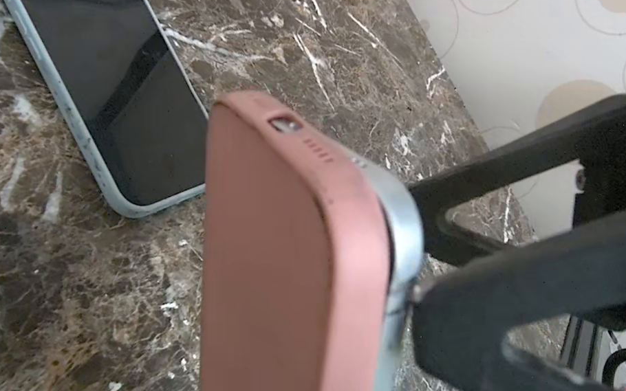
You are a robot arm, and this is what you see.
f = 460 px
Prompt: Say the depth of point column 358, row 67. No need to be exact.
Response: 44 centimetres

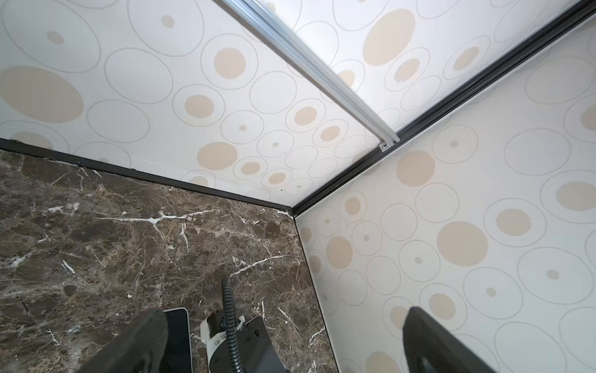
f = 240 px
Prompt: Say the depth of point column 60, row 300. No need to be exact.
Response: 34 centimetres

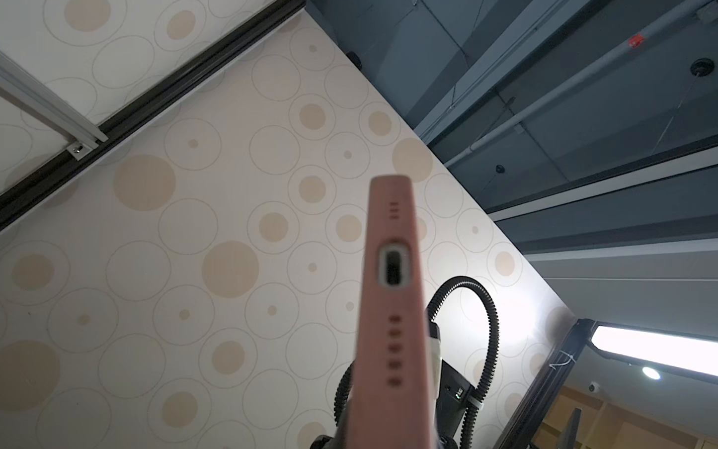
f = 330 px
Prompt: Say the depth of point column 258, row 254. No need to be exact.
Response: 70 centimetres

